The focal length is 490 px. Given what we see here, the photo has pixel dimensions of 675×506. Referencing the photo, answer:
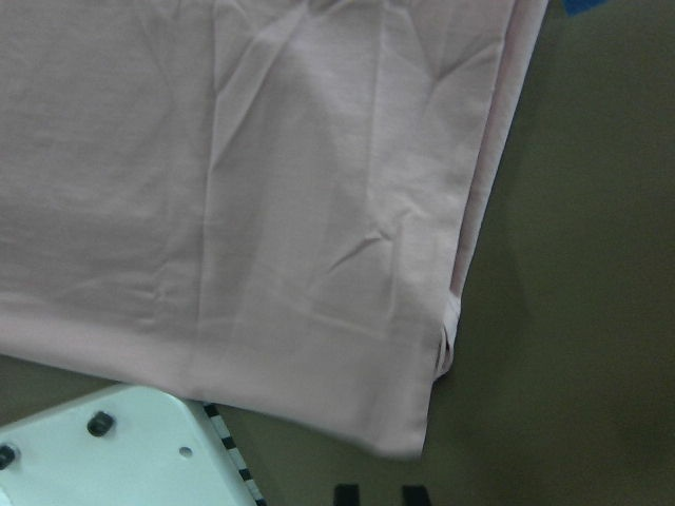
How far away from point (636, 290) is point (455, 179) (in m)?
0.09

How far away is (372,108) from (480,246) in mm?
74

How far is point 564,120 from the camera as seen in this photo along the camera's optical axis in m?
0.20

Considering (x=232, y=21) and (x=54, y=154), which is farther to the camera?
(x=54, y=154)

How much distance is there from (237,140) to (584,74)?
14.3 cm

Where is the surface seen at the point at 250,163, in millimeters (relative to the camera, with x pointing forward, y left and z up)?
(211, 38, 38)

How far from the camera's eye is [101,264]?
23.8cm

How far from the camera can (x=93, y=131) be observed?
0.22m

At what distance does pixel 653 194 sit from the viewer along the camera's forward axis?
199 mm

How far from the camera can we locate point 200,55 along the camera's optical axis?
202 mm

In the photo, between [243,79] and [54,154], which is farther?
[54,154]

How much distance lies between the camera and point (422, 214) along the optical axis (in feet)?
0.67

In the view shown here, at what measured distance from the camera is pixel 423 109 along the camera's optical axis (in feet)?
0.65

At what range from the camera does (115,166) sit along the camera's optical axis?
0.22 meters

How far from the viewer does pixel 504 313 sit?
8.65 inches

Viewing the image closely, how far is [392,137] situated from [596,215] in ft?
0.30

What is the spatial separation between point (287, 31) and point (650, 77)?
0.14 meters

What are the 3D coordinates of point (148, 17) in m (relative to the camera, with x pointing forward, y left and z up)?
(0.203, 0.079, 0.098)

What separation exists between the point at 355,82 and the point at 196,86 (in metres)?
0.07

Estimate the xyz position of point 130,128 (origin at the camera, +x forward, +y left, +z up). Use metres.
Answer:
(0.214, 0.091, 0.054)

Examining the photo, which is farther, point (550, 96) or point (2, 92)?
point (2, 92)
